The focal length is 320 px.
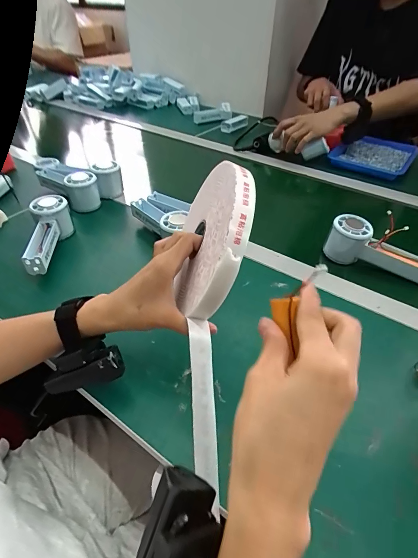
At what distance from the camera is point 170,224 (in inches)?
18.64

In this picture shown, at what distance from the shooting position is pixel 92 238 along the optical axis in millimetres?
558

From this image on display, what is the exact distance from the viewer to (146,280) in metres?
0.293

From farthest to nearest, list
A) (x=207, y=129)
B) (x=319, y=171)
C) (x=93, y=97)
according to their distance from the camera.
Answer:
(x=93, y=97) > (x=207, y=129) > (x=319, y=171)

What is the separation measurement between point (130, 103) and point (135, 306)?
108.1 centimetres

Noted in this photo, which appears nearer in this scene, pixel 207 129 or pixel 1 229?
pixel 1 229

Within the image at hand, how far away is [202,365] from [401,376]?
23.1cm

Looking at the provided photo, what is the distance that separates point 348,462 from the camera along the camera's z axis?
0.953 ft

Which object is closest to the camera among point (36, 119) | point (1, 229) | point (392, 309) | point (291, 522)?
point (291, 522)

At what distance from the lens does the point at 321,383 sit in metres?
0.162

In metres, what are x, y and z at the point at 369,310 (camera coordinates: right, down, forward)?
(0.215, 0.043, 0.429)

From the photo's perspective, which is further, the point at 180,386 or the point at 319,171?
the point at 319,171

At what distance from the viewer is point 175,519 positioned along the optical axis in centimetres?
17.4

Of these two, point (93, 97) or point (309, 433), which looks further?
point (93, 97)

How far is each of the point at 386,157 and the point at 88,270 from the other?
2.556 ft

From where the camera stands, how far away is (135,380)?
1.159 ft

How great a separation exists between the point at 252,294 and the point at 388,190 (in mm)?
434

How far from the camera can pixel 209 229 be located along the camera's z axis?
0.297 meters

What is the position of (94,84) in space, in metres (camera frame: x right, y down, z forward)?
(-0.410, -0.698, 1.146)

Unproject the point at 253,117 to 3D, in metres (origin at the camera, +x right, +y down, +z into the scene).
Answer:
(0.146, -0.530, 1.047)

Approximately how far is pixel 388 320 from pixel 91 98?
1.175 m

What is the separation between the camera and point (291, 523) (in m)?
0.152

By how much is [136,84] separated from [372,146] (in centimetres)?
84.2
